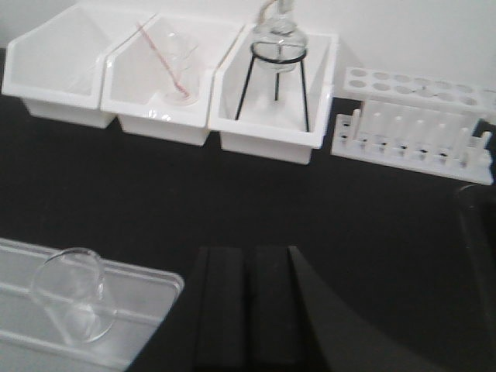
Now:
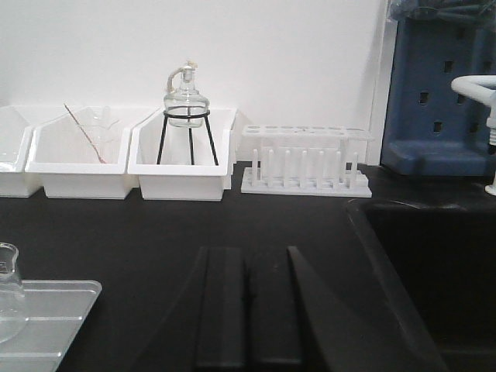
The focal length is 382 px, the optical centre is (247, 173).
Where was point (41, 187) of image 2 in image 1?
[116, 117]
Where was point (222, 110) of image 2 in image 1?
[320, 37]
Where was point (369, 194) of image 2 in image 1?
[489, 181]
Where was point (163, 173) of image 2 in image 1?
[247, 134]
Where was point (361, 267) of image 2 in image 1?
[467, 301]
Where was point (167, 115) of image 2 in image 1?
[254, 55]
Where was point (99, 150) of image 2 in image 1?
[176, 75]
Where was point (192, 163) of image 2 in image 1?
[277, 102]
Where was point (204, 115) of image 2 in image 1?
[300, 59]
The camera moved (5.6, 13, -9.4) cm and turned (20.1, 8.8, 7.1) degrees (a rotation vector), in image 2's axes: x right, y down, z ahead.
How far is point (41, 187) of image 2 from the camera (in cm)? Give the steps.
In image 1: (116, 117)
Lens distortion: small
With the camera's turn undone = (116, 117) rotated by (-20.1, -8.8, -7.1) degrees = (45, 276)
Parallax in y = 276 - 187 = 89 px
Pixels from centre = 276 - 173 = 103 px
Depth = (focal length * move down - pixels from centre * move ahead) / parallax = (382 * 13 - 103 * (-9.4)) / 89 = (4966 - (-968.2)) / 89 = 5934.2 / 89 = 66.7 cm
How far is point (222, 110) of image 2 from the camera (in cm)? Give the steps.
In image 1: (320, 37)
Lens distortion: small
With the camera's turn undone = (320, 37) rotated by (-20.1, -8.8, -7.1) degrees = (249, 173)
Parallax in y = 173 - 110 = 63 px
Pixels from centre = 173 - 173 = 0 px
Depth = (focal length * move down - pixels from centre * move ahead) / parallax = (382 * 13 - 0 * (-9.4)) / 63 = (4966 - 0) / 63 = 4966 / 63 = 78.8 cm
